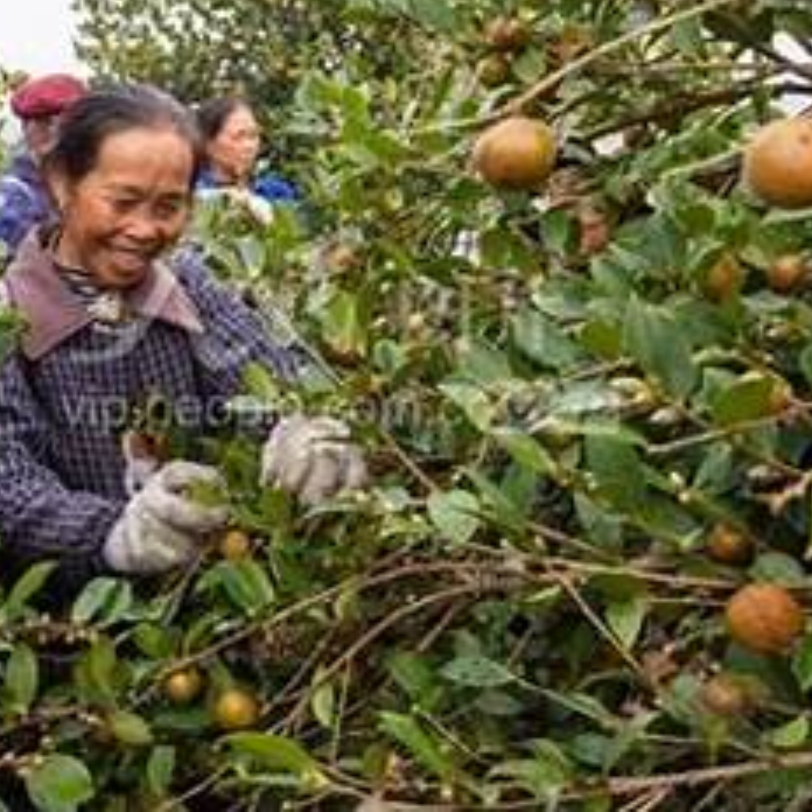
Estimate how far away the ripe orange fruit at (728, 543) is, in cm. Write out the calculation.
Opposite edges: (704, 544), (751, 544)
Physical span ≈ 3.0 cm
Span in the image = 751 - 704 = 47 px
Focal length ≈ 1970 px
Depth = focal length × physical span / span in the image = 1970 × 3.0 / 47 = 125.7 cm
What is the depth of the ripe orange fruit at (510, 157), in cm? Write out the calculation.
Opposite edges: (471, 152), (558, 152)
Physical span ≈ 5.0 cm
Span in the image = 558 - 471 = 87 px
Depth = focal length × physical span / span in the image = 1970 × 5.0 / 87 = 113.2 cm
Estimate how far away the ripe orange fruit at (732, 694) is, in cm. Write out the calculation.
Opposite edges: (702, 695), (756, 695)
Physical span ≈ 3.4 cm
Span in the image = 756 - 702 = 54 px
Depth = focal length × physical span / span in the image = 1970 × 3.4 / 54 = 124.0 cm
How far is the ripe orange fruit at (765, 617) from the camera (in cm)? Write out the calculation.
Opposite edges: (724, 616), (806, 617)
Physical span ≈ 4.9 cm
Span in the image = √((806 - 724)² + (617 - 616)²) = 82 px
Depth = focal length × physical span / span in the image = 1970 × 4.9 / 82 = 117.7 cm
